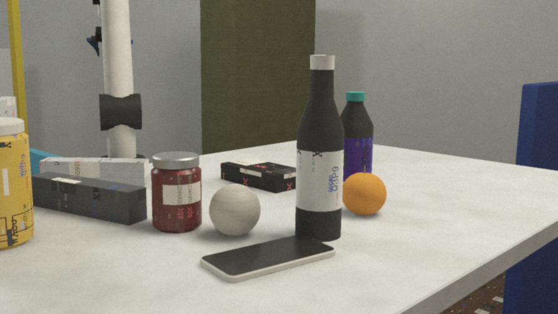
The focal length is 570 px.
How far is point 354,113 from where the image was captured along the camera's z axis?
0.893 metres

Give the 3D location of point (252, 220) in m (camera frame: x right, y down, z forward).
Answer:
(-0.033, 0.079, 0.718)

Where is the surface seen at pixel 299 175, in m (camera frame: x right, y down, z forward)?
(0.026, 0.023, 0.718)

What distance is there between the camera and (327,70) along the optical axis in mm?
696

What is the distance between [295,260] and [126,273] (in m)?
0.184

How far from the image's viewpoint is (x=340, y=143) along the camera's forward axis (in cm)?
70.7

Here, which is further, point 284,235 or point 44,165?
point 44,165

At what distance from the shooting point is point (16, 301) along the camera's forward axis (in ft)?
1.780

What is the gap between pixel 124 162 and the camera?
3.249ft

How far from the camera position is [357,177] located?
82.5 centimetres

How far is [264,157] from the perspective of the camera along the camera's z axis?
4.198ft

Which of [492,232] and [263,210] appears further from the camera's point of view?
[263,210]

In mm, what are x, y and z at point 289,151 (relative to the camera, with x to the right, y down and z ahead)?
(26, -13, 1353)

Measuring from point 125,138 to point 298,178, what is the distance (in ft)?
1.477

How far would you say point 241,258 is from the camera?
638mm

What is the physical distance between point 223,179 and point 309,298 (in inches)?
20.66

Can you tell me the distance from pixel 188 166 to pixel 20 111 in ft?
7.469

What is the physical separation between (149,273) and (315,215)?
0.707 feet

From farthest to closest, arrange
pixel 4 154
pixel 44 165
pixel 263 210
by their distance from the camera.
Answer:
pixel 44 165 → pixel 263 210 → pixel 4 154

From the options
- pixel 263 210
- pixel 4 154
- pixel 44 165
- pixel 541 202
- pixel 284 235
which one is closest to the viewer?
pixel 4 154

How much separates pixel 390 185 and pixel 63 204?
0.548m

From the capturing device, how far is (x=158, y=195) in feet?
2.415

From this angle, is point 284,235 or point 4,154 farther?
point 284,235
